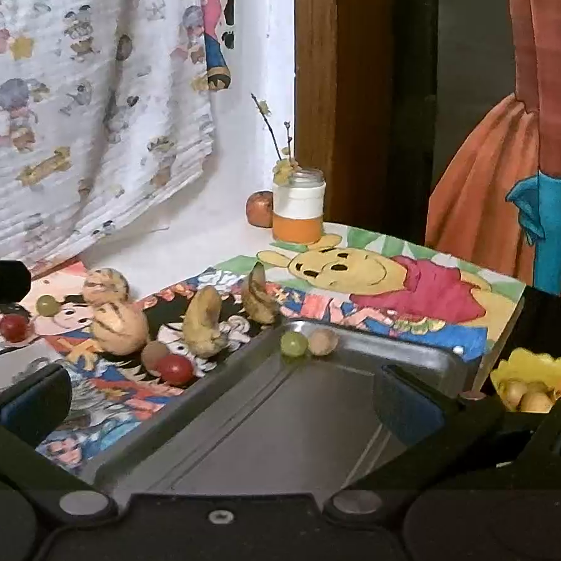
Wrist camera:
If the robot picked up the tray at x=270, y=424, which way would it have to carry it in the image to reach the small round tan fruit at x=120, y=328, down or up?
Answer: up
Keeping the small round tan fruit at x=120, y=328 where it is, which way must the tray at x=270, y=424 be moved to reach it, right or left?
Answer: left
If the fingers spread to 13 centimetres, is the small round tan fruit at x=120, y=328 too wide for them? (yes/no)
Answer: no
